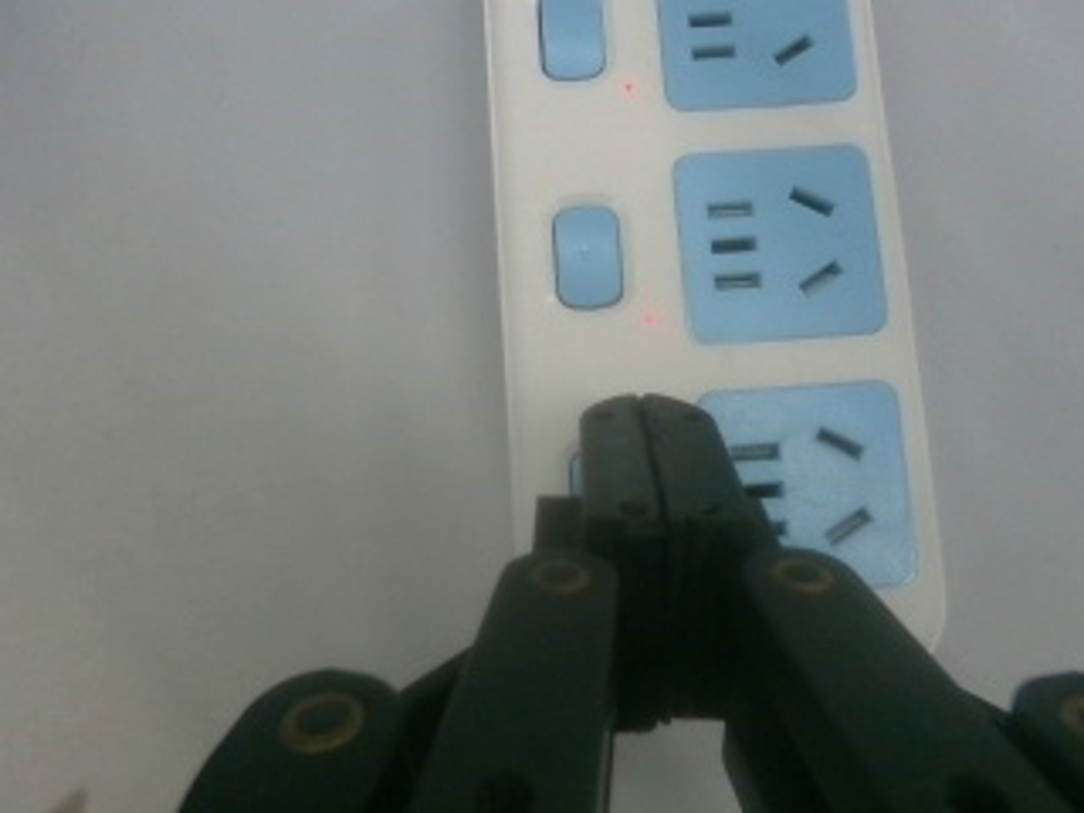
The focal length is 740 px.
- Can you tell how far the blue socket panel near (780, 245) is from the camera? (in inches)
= 5.1
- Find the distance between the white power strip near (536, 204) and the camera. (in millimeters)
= 132
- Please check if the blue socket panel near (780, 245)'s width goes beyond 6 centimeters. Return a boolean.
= false
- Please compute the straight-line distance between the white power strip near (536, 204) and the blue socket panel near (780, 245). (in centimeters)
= 4.4
